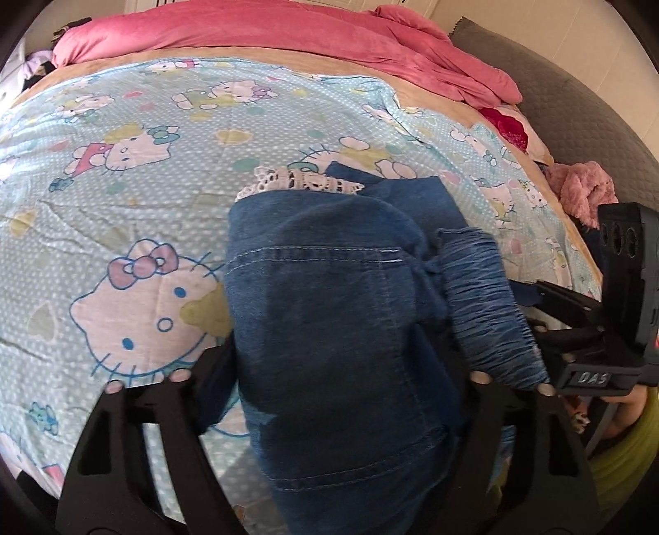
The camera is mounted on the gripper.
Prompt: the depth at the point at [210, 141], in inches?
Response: 7.4 in from the camera.

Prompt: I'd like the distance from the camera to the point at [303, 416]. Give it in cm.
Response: 8.0 cm, roughly.

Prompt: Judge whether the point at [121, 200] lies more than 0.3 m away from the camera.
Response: No

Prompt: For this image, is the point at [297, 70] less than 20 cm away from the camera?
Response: No

